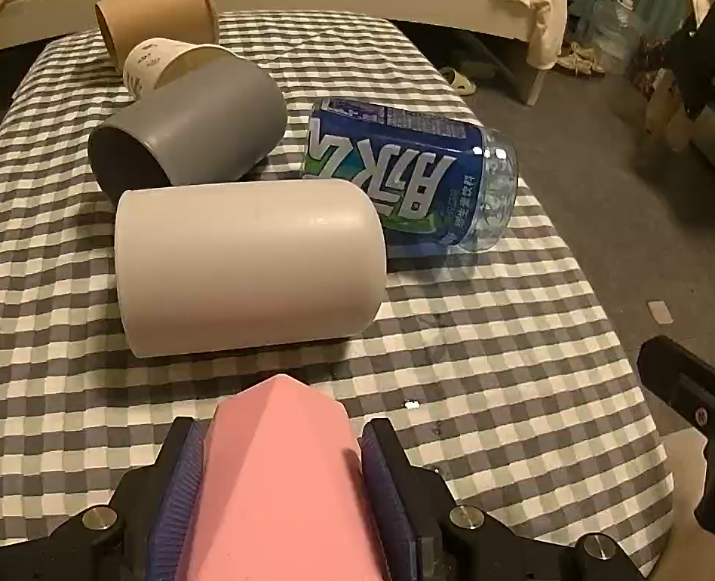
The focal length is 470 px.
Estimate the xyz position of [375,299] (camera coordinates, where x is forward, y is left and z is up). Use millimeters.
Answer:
(186, -7, -3)

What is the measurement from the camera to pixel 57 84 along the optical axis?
1.036ft

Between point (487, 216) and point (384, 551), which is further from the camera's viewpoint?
point (487, 216)

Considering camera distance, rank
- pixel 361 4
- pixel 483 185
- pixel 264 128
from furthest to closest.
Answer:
pixel 361 4 > pixel 264 128 > pixel 483 185

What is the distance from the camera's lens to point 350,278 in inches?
6.97

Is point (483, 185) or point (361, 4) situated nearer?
point (483, 185)

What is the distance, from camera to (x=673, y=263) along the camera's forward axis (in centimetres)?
119.1

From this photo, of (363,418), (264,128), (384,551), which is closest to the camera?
(384,551)

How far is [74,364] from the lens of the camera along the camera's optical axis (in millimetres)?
183

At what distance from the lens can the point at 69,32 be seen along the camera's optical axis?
93.8 centimetres

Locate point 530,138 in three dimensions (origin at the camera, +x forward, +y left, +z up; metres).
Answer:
(1.401, -0.582, 0.495)

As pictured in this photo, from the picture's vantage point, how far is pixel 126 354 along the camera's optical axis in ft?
0.632

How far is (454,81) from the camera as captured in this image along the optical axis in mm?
1450

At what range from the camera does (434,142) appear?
8.70 inches

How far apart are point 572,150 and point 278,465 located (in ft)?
5.326

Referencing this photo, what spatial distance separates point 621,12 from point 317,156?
2.632m

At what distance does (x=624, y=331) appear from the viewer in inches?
38.41

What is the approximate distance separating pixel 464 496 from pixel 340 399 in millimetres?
71

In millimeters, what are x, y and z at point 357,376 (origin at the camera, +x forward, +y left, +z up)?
(210, 0, -39)

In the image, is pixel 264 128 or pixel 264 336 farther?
pixel 264 128

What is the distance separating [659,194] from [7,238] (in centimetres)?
182.9

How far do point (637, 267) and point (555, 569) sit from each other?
1.307 metres

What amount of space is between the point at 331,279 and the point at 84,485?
0.431 ft
